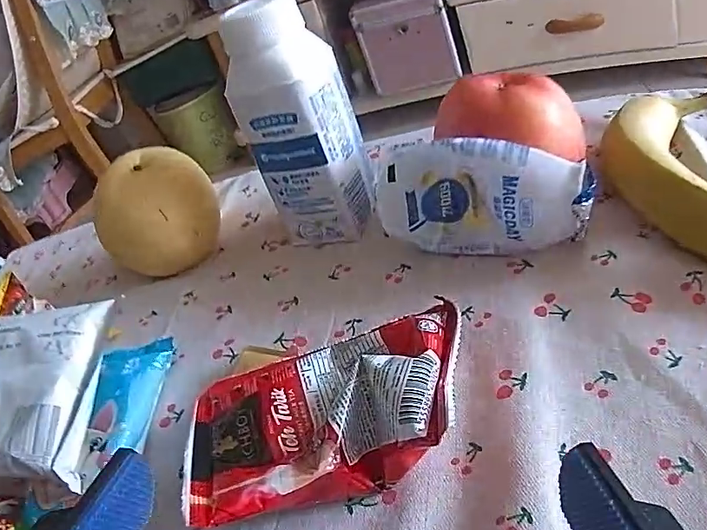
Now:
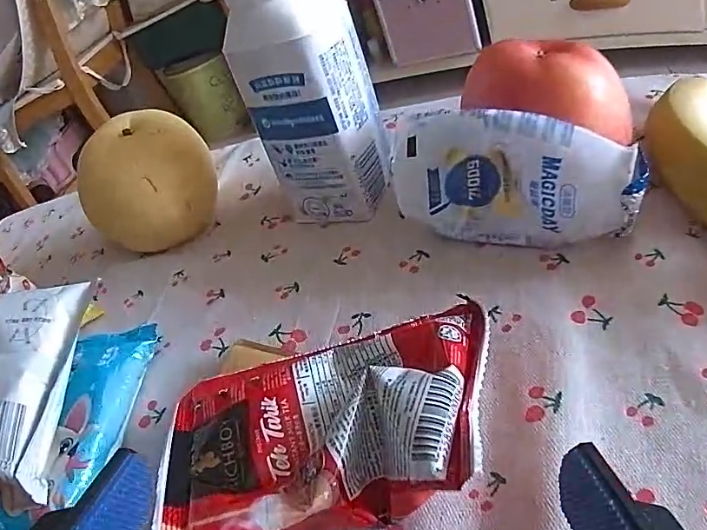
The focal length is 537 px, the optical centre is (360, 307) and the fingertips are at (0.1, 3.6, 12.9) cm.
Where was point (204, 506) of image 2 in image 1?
[226, 478]
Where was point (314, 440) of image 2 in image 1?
[318, 420]
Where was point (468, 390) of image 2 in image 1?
[444, 369]
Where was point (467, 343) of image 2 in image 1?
[443, 334]
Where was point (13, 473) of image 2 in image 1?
[50, 466]
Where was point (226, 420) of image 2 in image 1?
[241, 410]
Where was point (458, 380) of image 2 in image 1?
[435, 361]
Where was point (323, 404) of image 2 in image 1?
[324, 391]
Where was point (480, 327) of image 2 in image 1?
[454, 321]
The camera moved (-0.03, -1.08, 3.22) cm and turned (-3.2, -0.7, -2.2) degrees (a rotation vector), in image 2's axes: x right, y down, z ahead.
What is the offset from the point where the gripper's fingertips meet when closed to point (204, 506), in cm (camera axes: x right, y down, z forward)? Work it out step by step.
In image 1: (226, 478)
Lens distortion: too large to triangulate
Depth by eye ≈ 14.1 cm
Right of the camera ≈ -4.5 cm
Down from the camera ≈ 5.7 cm
Offset = (right, down, depth) - fingertips = (-4.5, 5.7, 14.1) - (0.1, 3.6, 12.9) = (-4.6, 2.1, 1.2) cm
Between the fingers? no
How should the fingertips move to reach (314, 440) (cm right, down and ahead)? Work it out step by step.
In image 1: (318, 420)
Lens distortion: small
Corrected for the turn = (318, 420) rotated by (3.2, 0.7, 2.2) degrees = (321, 387)
Disparity in y = 387 - 440 = -53 px
Pixels from centre = 387 - 307 = 80 px
Depth = (focal length · move down - pixels from centre · move ahead) / disparity = (537 · (-1.08) - 80 · 3.22) / (-53) = (-579.96 - 257.6) / (-53) = -837.56 / (-53) = 15.8 cm
Right of the camera = (x - centre x) · depth / focal length = (314 - 360) · 15.8 / 537 = -1.4 cm
Down from the camera = (y - centre y) · depth / focal length = (440 - 307) · 15.8 / 537 = 3.9 cm
Offset = (right, down, depth) - fingertips = (-1.4, 3.9, 15.8) - (0.1, 3.6, 12.9) = (-1.5, 0.3, 2.9) cm
Between the fingers? no
